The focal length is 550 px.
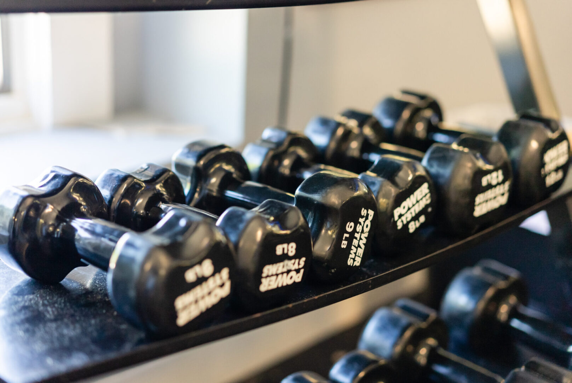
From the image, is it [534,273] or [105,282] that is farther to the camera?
[534,273]

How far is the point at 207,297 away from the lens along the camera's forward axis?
47 cm

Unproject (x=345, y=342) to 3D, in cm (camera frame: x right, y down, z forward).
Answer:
(18, 44, 163)

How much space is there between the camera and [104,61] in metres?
1.42

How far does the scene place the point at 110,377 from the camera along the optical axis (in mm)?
1180

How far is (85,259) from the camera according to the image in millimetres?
549

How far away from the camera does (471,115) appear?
1.32 m

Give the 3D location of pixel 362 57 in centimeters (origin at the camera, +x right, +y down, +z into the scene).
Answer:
(23, -40, 167)

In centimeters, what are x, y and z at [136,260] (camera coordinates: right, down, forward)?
(-12, 5, 44)

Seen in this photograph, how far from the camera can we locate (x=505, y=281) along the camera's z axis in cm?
118

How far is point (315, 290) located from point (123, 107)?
1203mm

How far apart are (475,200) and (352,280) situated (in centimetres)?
22

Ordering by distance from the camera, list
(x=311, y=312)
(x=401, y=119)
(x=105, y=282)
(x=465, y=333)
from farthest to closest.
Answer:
(x=311, y=312) > (x=465, y=333) > (x=401, y=119) > (x=105, y=282)

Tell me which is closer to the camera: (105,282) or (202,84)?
(105,282)

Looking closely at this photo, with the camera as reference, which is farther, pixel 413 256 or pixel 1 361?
pixel 413 256

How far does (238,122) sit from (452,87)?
882 mm

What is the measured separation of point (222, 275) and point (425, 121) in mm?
613

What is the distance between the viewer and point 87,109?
144 cm

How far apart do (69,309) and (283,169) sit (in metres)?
0.35

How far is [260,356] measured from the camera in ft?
5.08

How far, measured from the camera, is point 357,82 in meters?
1.67

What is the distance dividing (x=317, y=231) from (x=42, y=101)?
1040 mm

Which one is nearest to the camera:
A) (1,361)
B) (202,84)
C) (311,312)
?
(1,361)
